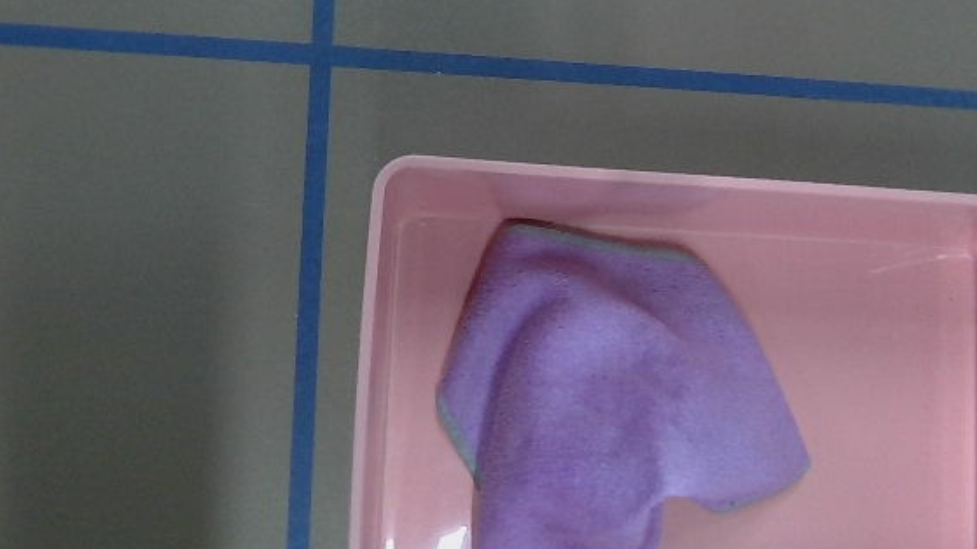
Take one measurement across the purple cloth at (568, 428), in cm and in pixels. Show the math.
Real size ≈ 15.8 cm
Opposite edges: (472, 518), (723, 287)
Apparent size = √((723 − 472)² + (518 − 287)²) = 341 px
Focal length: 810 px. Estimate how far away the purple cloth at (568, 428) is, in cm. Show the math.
Distance from the camera = focal length × real size ÷ apparent size = 810 × 15.8 ÷ 341 = 37.5 cm
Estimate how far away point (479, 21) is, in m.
0.395
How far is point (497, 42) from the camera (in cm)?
39.6
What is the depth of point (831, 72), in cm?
41.7
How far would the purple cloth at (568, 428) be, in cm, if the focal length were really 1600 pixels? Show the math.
Distance from the camera = focal length × real size ÷ apparent size = 1600 × 15.8 ÷ 341 = 74.1 cm
